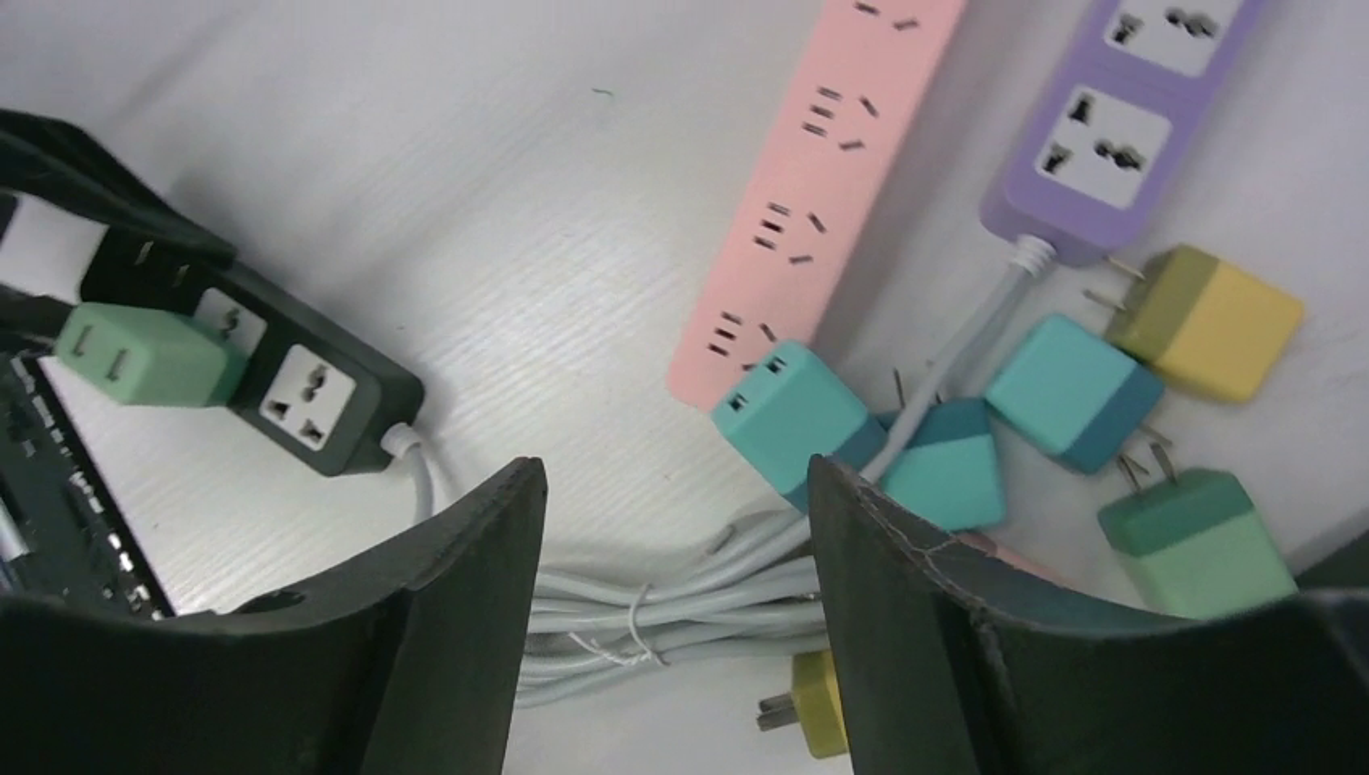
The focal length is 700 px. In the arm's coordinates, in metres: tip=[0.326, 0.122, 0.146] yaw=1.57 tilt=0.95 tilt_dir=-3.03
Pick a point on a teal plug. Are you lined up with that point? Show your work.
Teal plug: pixel (791, 415)
Going straight down, the gripper lands at: (729, 449)
Offset right in the image ≈ 0.025 m
Offset up in the image ≈ 0.013 m
Image right, in the arm's axes = (cos(yaw), sin(yaw)) = (cos(1.57), sin(1.57)) = (0.001, 1.000)
Image up, in the arm's axes = (-sin(yaw), cos(yaw)) = (-1.000, 0.001)
Move = offset right · image right + offset up · image up = 0.025 · (0.001, 1.000) + 0.013 · (-1.000, 0.001) = (-0.013, 0.025) m
Goal = tip + move = (0.326, 0.122) + (-0.013, 0.025) = (0.313, 0.147) m
Length of the move = √((-0.013)² + 0.025²) = 0.028 m
Lined up (within 0.02 m)? 0.028 ≥ 0.02, so no
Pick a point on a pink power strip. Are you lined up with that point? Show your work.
Pink power strip: pixel (877, 47)
Going straight down, the gripper lands at: (729, 449)
Offset right in the image ≈ 0.055 m
Offset up in the image ≈ 0.137 m
Image right, in the arm's axes = (cos(yaw), sin(yaw)) = (cos(1.57), sin(1.57)) = (0.001, 1.000)
Image up, in the arm's axes = (-sin(yaw), cos(yaw)) = (-1.000, 0.001)
Move = offset right · image right + offset up · image up = 0.055 · (0.001, 1.000) + 0.137 · (-1.000, 0.001) = (-0.137, 0.055) m
Goal = tip + move = (0.326, 0.122) + (-0.137, 0.055) = (0.189, 0.177) m
Length of the move = √((-0.137)² + 0.055²) = 0.148 m
Lined up (within 0.02 m)? 0.148 ≥ 0.02, so no
